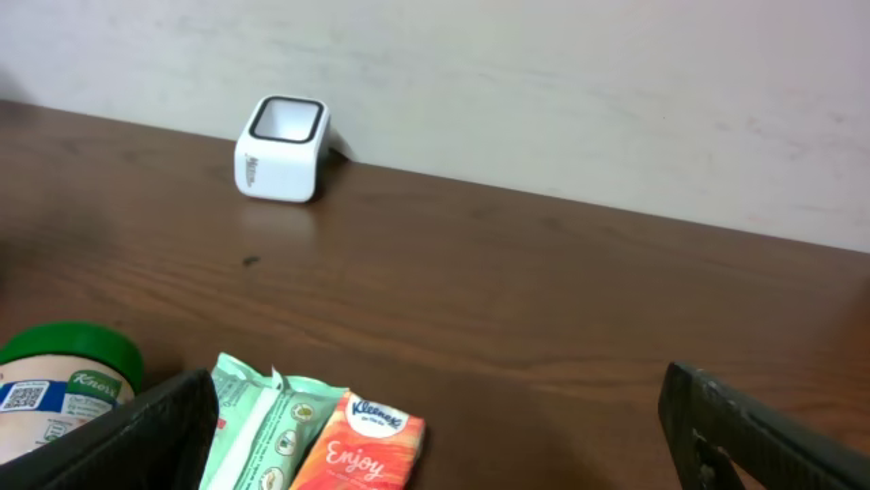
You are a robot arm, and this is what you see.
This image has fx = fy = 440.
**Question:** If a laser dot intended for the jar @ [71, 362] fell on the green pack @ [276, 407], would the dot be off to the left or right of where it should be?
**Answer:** Right.

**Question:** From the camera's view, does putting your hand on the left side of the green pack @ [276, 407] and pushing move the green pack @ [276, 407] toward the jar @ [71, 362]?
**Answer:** No.

